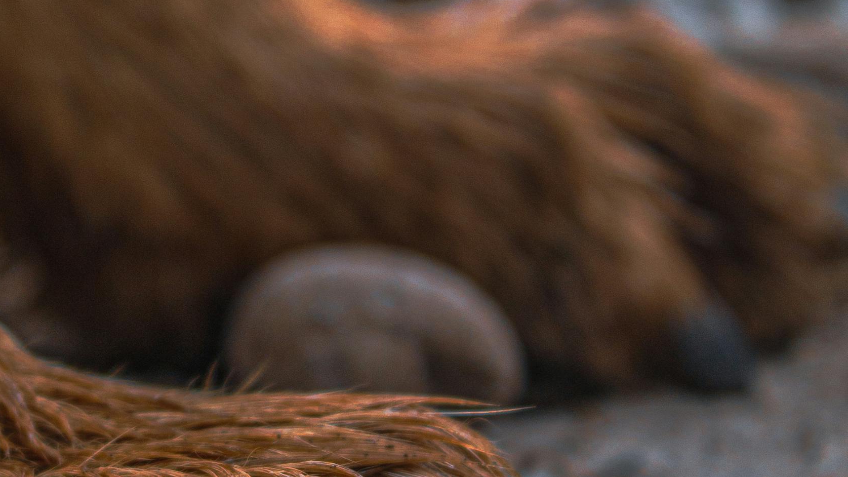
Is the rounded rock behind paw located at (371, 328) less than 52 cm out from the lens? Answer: Yes
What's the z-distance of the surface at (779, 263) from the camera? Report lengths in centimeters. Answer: I'd say 36.5 cm.
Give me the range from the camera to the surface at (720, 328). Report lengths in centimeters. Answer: Close to 35.4 cm.
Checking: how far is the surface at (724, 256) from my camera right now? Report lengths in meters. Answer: It's 0.365 m away.
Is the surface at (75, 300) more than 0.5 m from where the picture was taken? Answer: No
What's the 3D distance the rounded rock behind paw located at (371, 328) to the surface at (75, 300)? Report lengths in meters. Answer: About 0.039 m, straight-line.
